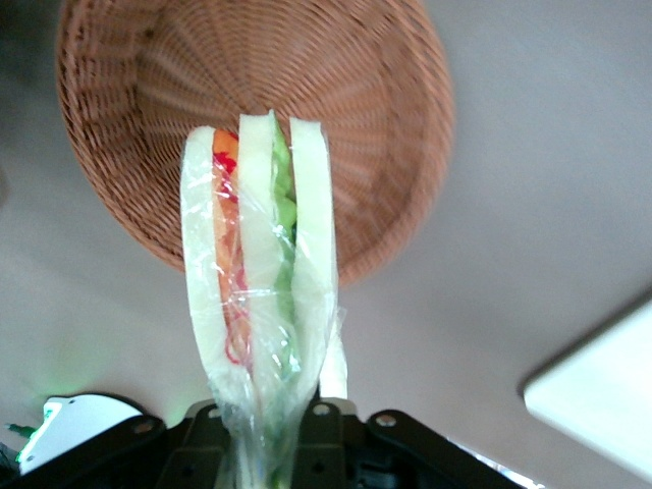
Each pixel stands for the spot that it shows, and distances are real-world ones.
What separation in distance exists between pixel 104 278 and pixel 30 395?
0.29 meters

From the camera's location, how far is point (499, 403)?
49.1 cm

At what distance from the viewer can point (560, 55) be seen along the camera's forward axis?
29.3 centimetres

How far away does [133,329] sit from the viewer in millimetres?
488

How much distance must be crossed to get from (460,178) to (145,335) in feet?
1.35

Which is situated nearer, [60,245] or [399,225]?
[399,225]

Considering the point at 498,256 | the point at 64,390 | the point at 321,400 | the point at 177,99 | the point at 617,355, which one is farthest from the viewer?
the point at 64,390

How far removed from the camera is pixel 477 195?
0.36 meters

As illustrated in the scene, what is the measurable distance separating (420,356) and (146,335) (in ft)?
1.11

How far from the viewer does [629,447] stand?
0.50 m

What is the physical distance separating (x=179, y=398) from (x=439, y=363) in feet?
1.17

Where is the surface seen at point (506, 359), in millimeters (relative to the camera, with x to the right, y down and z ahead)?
(205, 126, 452)

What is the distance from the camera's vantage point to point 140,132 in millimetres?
343

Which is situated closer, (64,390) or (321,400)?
(321,400)

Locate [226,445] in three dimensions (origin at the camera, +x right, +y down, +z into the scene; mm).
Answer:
(-27, 53, 106)

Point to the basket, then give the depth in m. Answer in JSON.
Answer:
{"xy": [386, 123], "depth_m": 0.323}

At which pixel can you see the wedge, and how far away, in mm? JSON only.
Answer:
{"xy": [260, 295], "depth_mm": 114}

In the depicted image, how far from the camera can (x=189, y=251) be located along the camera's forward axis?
0.12 metres

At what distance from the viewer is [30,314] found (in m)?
0.49
